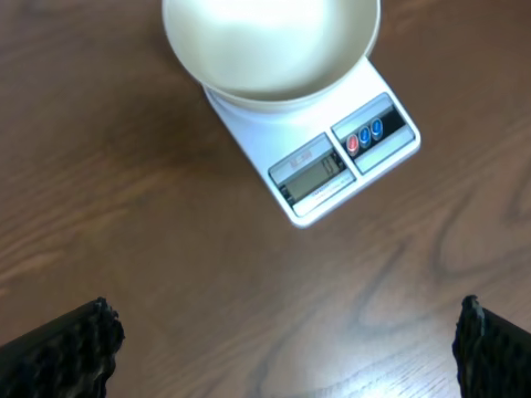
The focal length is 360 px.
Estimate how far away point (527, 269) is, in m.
0.343
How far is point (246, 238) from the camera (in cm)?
34.7
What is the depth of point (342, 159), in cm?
34.2
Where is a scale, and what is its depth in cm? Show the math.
Position in the image: (323, 148)
Endpoints: (251, 162), (378, 75)
Apparent span = sqrt((378 - 251)^2 + (162 - 75)^2) = 154 px
Physical span: about 15.1 cm
Distance = focal length * physical span / apparent span = 360 * 15.1 / 154 = 35.3 cm
